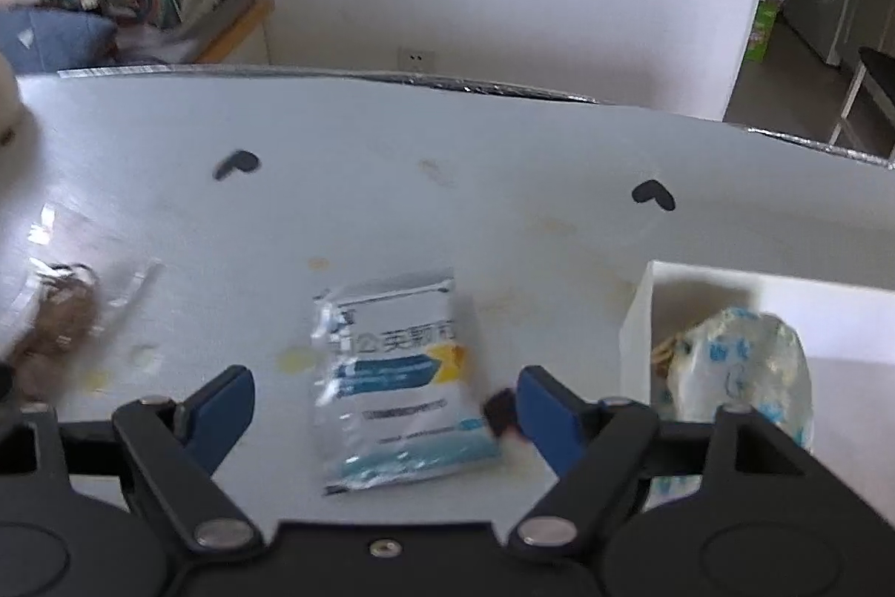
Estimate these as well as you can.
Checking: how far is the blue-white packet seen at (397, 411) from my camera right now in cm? approx. 21.1 cm
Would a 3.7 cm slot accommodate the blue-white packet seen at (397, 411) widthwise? no
